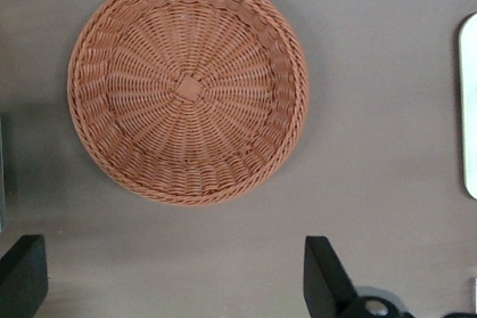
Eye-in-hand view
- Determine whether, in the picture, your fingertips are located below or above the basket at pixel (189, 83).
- Below
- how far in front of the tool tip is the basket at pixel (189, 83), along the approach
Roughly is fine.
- Around 0.42 metres
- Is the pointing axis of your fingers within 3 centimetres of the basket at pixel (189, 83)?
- Yes
